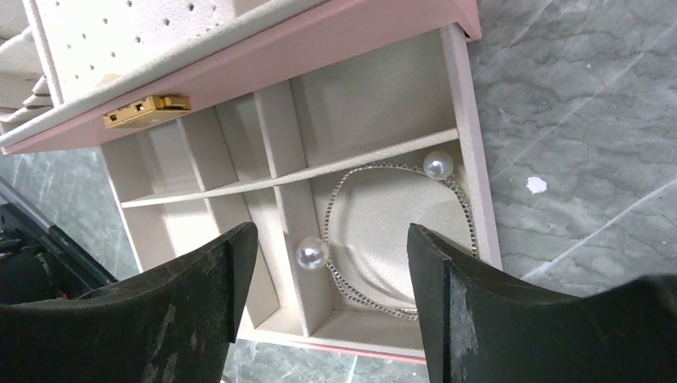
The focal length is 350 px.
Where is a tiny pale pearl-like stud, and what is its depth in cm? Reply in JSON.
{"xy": [311, 249], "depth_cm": 16.4}
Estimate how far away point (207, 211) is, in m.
0.220
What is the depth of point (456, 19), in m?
0.102
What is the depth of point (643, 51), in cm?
11.3
